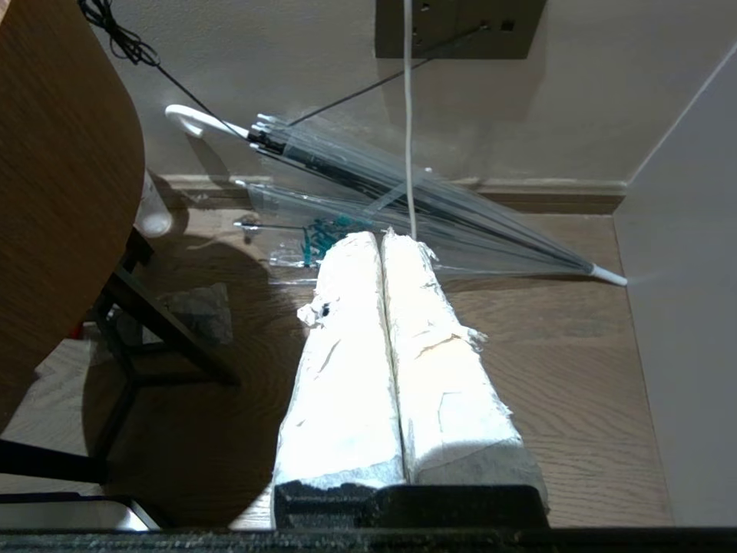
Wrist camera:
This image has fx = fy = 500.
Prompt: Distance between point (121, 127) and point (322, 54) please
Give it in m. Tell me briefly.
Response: It comes to 0.314 m.

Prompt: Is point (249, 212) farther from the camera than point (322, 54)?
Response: yes

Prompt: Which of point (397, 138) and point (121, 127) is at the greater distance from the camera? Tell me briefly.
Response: Point (397, 138), by depth.

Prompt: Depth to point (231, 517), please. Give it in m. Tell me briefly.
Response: Point (231, 517) sits about 0.684 m away.

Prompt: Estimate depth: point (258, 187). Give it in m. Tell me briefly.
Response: I'd say 0.761 m.

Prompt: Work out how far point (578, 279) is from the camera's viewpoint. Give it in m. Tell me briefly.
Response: Point (578, 279) sits about 0.798 m away.

